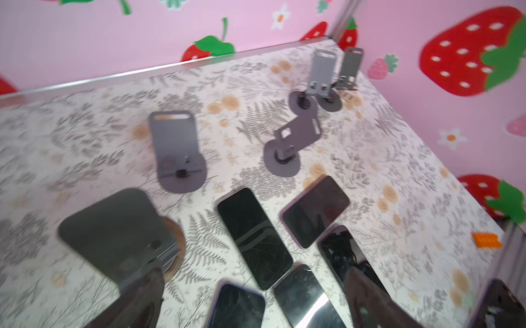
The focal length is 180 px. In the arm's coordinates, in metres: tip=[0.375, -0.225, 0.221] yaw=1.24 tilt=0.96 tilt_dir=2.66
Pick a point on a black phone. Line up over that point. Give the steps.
Black phone: pixel (238, 309)
Spot straight below the gripper: (223, 276)
Gap right in the image ~ 0.024 m
Gap up in the image ~ -0.039 m
Image right, in the arm's axes = (cos(yaw), sin(yaw)) = (cos(1.24), sin(1.24)) = (0.325, 0.946)
Image up, in the arm's axes = (-sin(yaw), cos(yaw)) = (-0.946, 0.325)
Move = gap right * image right + gap up * image up = 0.024 * (0.325, 0.946) + (-0.039) * (-0.946, 0.325) = (0.045, 0.010) m
New position = tip + move = (0.375, -0.225) + (0.045, 0.010) = (0.420, -0.215) m
Distance to move = sqrt(0.045**2 + 0.010**2) = 0.046 m
Lined up before moving (within 0.02 m)? 0.046 >= 0.02, so no
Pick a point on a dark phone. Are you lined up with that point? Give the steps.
Dark phone: pixel (340, 251)
Spot straight below the gripper: (223, 276)
Gap right in the image ~ 0.206 m
Gap up in the image ~ 0.036 m
Image right, in the arm's axes = (cos(yaw), sin(yaw)) = (cos(1.24), sin(1.24)) = (0.325, 0.946)
Image up, in the arm's axes = (-sin(yaw), cos(yaw)) = (-0.946, 0.325)
Move = gap right * image right + gap up * image up = 0.206 * (0.325, 0.946) + 0.036 * (-0.946, 0.325) = (0.033, 0.207) m
New position = tip + move = (0.375, -0.225) + (0.033, 0.207) = (0.408, -0.018) m
Distance to move = sqrt(0.033**2 + 0.207**2) = 0.210 m
Lined up (within 0.02 m)? 0.210 >= 0.02, so no
